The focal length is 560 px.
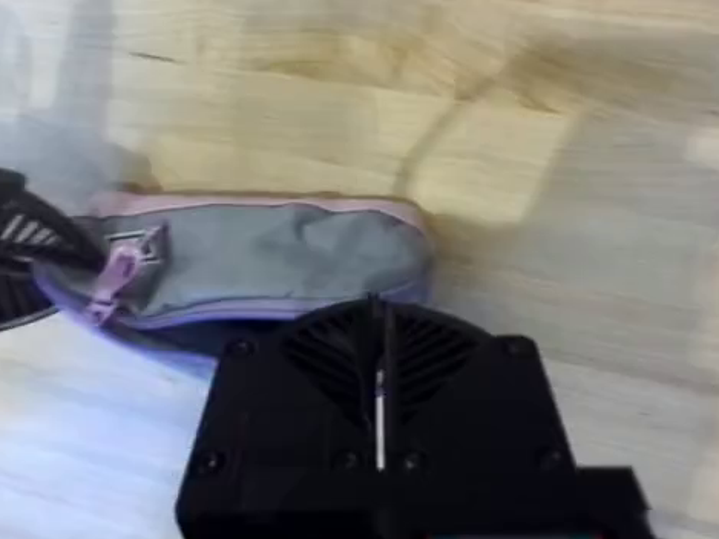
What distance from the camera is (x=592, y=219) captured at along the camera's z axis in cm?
30.2

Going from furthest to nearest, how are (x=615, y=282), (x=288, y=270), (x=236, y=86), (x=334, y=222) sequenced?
(x=236, y=86) > (x=615, y=282) > (x=334, y=222) > (x=288, y=270)

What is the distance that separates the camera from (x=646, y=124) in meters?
0.28

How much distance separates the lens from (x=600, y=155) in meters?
0.29

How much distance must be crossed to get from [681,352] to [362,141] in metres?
0.21

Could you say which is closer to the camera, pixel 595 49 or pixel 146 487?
pixel 595 49

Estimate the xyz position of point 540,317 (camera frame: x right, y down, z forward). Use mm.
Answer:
(105, 28, 322)

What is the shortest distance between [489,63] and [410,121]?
0.05 meters

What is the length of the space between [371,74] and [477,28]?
61 mm

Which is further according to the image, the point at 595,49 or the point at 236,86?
the point at 236,86

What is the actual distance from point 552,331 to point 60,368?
1.129 ft

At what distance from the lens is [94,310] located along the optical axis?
10.75 inches

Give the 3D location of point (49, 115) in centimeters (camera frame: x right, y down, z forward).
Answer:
(-19.9, -9.9, 36.5)

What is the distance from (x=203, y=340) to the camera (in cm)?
27.4

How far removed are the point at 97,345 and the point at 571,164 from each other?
0.34 meters

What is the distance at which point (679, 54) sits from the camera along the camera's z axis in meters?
0.27

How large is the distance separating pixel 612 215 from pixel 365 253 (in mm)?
140

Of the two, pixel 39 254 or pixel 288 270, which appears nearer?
pixel 288 270

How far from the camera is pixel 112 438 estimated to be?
1.377ft

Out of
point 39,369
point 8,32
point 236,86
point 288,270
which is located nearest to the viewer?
point 288,270

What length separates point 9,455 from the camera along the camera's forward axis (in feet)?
1.47

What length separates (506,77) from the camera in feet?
0.97

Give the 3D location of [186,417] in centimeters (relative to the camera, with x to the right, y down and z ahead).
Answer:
(-12.2, 10.4, 39.9)
